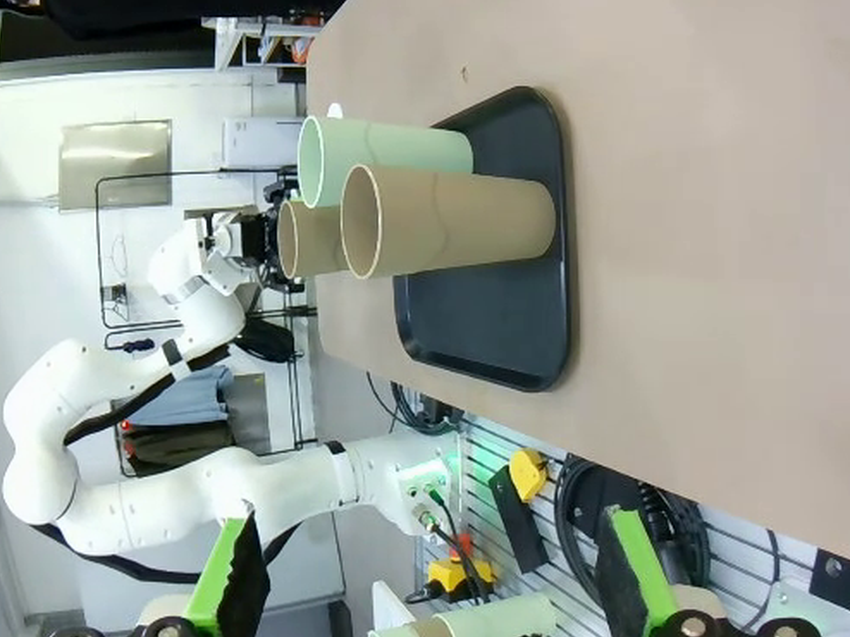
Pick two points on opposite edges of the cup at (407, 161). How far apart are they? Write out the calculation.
True span ≈ 17.3 cm
Edge pixels: (298, 161), (472, 161)
Span in pixels = 472 − 298 = 174 px
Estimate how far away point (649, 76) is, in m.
0.38
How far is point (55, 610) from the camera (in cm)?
418.4
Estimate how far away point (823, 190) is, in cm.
27.7
